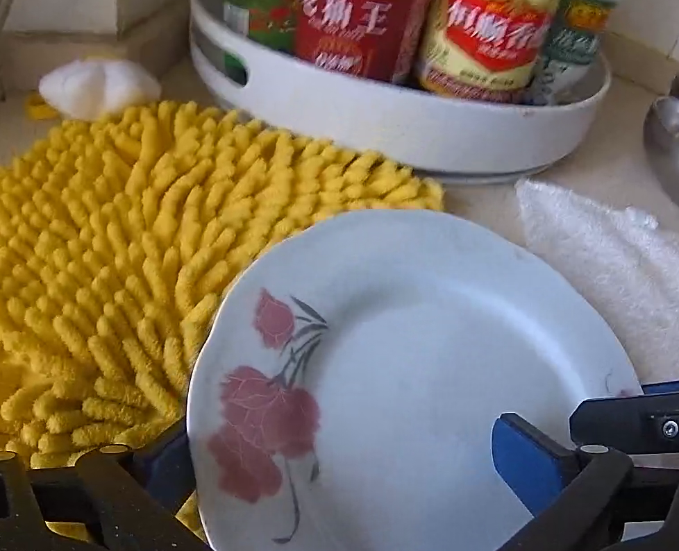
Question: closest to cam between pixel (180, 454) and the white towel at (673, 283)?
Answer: The closer one is pixel (180, 454).

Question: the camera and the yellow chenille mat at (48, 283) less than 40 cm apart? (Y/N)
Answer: Y

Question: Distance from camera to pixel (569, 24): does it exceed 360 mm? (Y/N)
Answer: N

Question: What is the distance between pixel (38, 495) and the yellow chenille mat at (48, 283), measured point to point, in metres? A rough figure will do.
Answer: That's roughly 0.12 m.

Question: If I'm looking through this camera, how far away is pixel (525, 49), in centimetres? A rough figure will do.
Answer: Roughly 21 cm.

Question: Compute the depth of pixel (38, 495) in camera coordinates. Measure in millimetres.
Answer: Depth: 79 mm.

